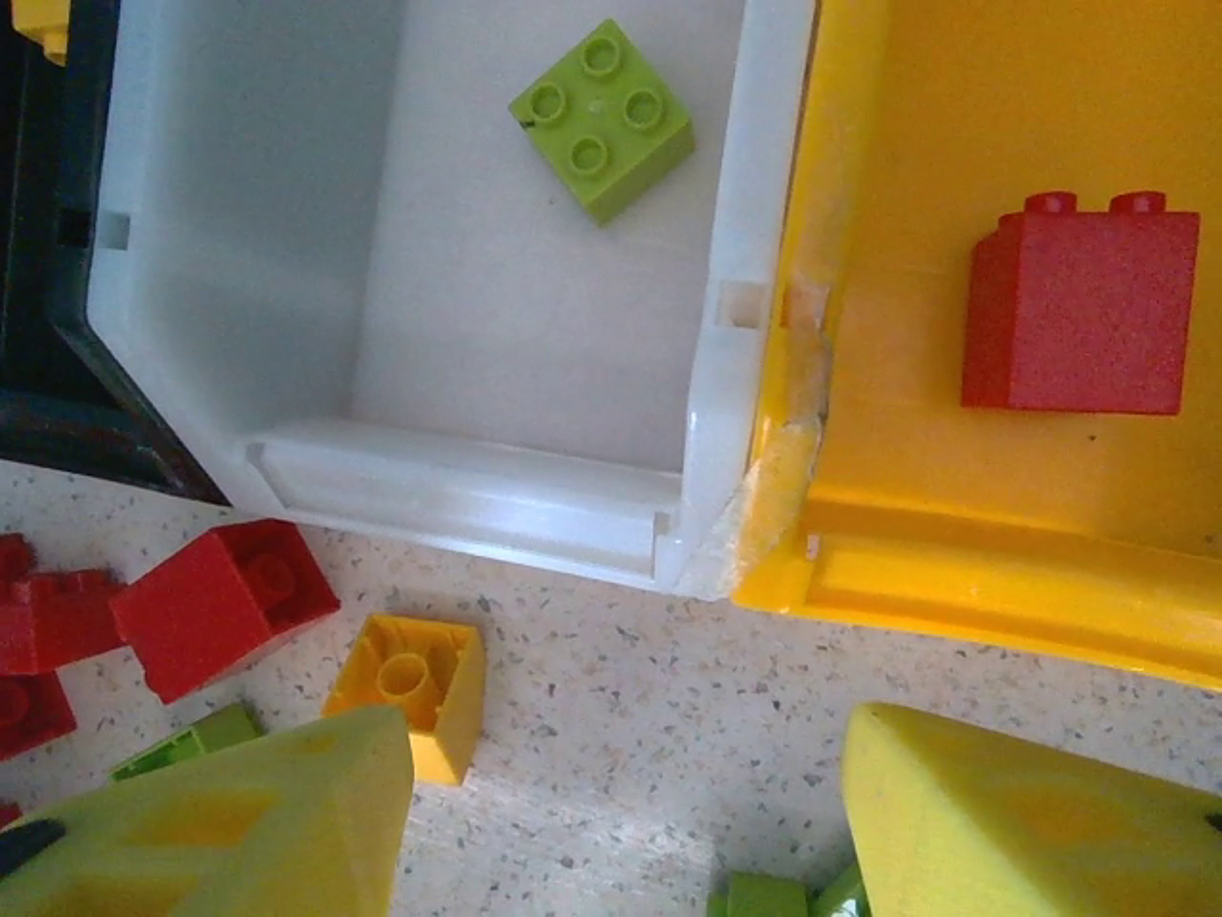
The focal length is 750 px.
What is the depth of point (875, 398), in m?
0.181
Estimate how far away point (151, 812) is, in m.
0.066
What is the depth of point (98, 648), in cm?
21.5
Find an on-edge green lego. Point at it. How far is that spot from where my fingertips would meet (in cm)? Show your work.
Where the fingertips would meet: at (624, 744), depth ≈ 9.3 cm
On-edge green lego: at (600, 115), depth ≈ 17.2 cm
Ahead = object depth - fingertip depth = 17.2 - 9.3 = 7.9 cm
Right of the fingertips ≈ -0.4 cm
Down from the fingertips ≈ -11.6 cm
Distance = sqrt(ahead^2 + right^2 + down^2) = sqrt(7.9^2 + (-0.4)^2 + (-11.6)^2) = 14.0 cm
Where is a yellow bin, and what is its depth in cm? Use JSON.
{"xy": [1020, 488], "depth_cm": 17.7}
